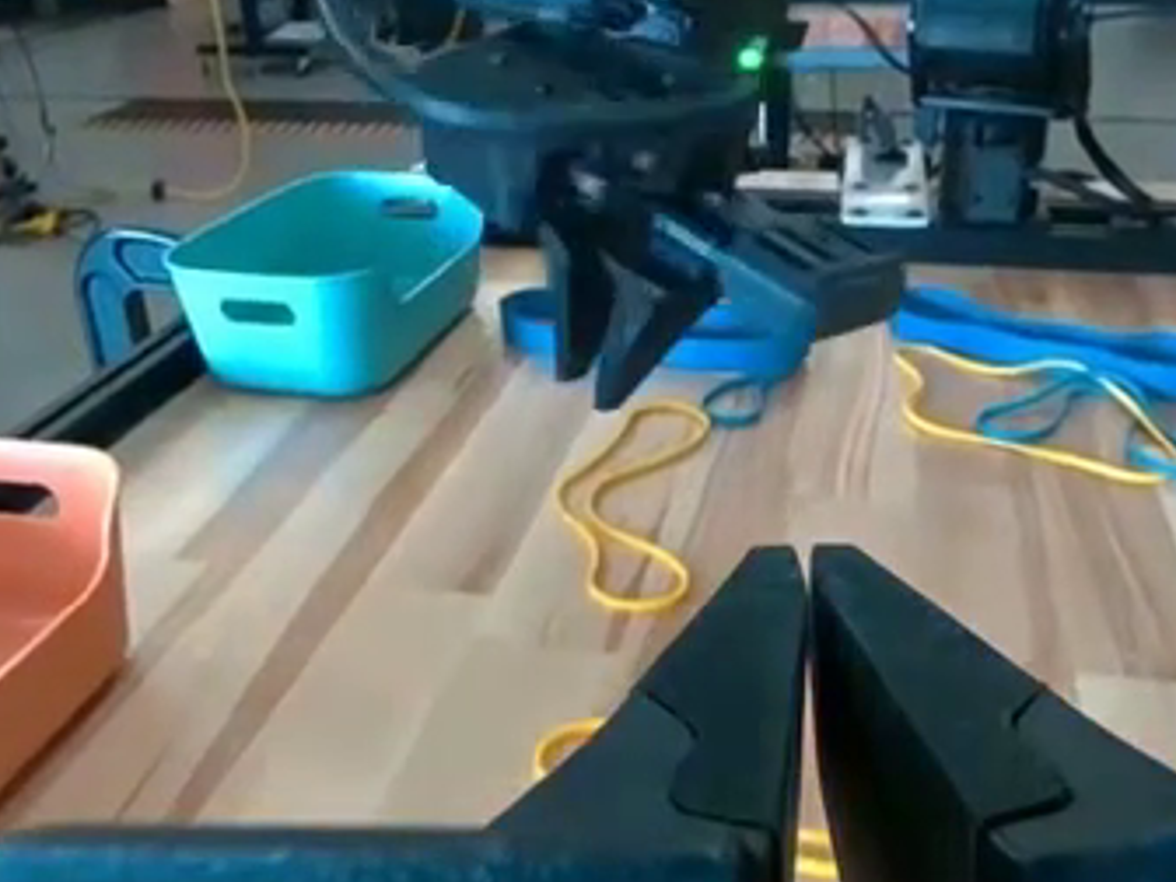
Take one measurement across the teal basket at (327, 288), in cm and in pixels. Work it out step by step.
Actual size ~ 13.5 cm
Opposite edges: (173, 283), (474, 283)
Size in the image = 474 - 173 = 301 px
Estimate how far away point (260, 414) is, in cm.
47.6
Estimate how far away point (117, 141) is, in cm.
424.4
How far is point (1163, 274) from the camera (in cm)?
61.6
